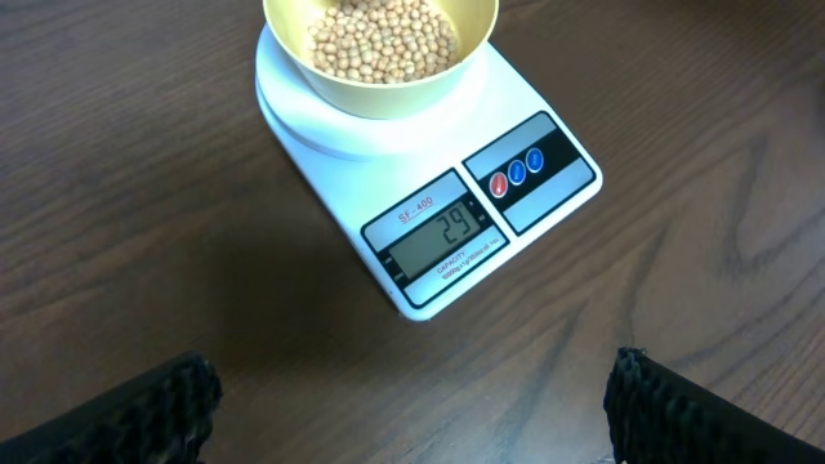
What is the longest dimension of the display located at (x=451, y=227)? Reply in plain English.
Answer:
About 5.1 cm.
How wide is the display located at (x=451, y=227), so I know how far to open the claw? Reply in plain English.
Answer:
About 2.1 cm across.
The display located at (x=451, y=227) from the white scale located at (x=445, y=184), distance? Reply in plain English.
Answer:
Looks like 2.6 cm.
Where along the depth axis is the white scale located at (x=445, y=184), counting from the camera? Reply in plain English.
Answer:
Close to 24.4 cm.
